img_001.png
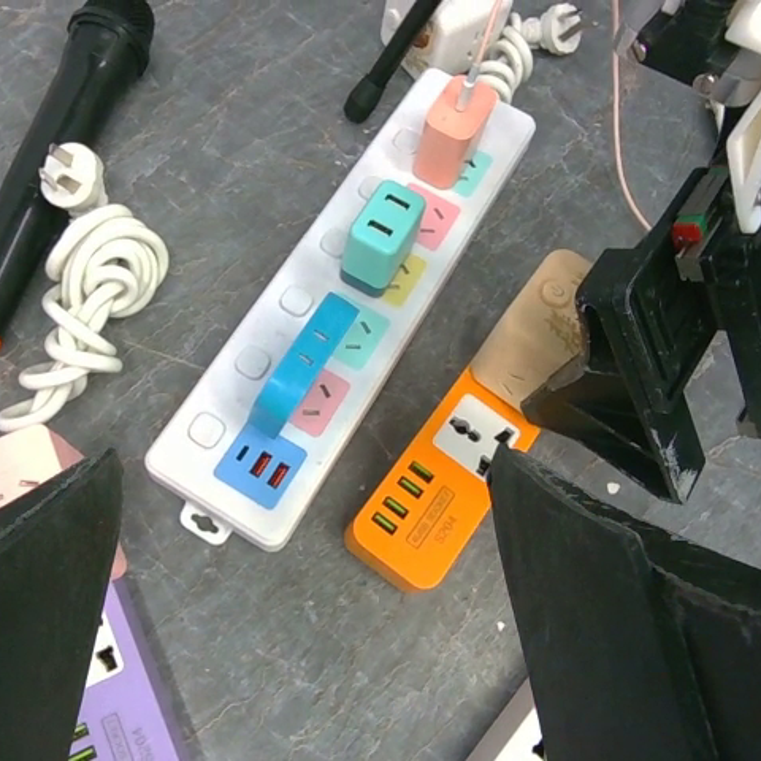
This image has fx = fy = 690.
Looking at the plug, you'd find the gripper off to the right in this shot.
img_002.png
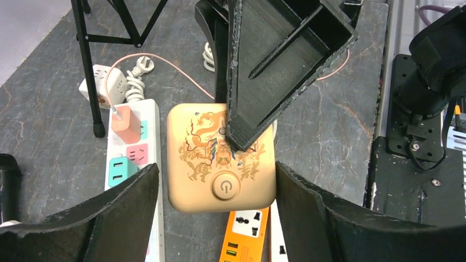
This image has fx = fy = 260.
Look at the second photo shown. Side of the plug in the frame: left.
